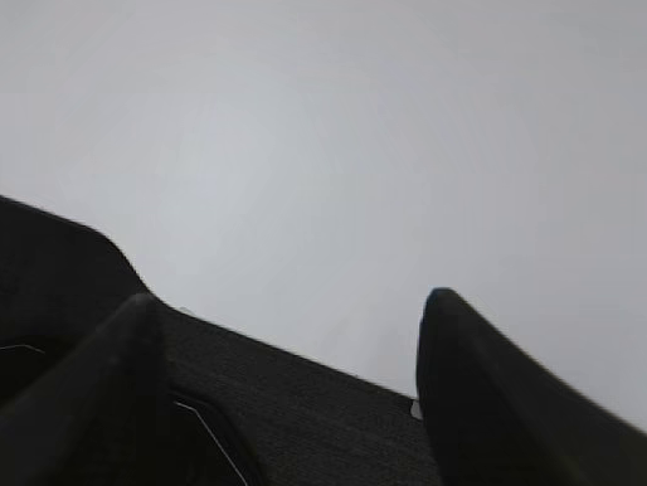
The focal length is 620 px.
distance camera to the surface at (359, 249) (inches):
12.3
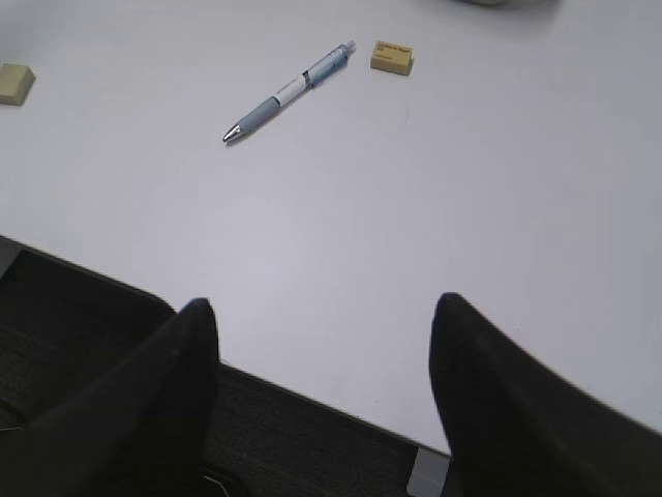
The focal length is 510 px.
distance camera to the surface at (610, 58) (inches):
17.4
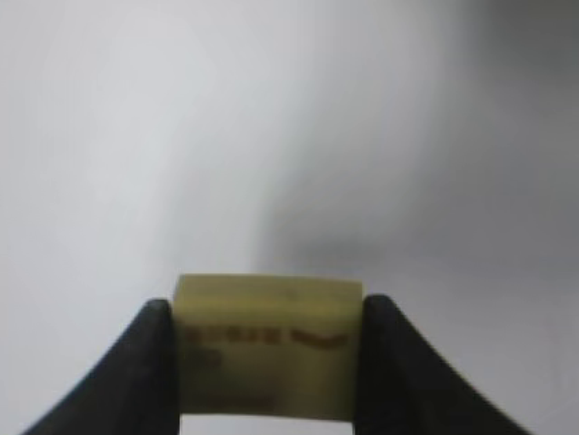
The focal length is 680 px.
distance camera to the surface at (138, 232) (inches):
6.6
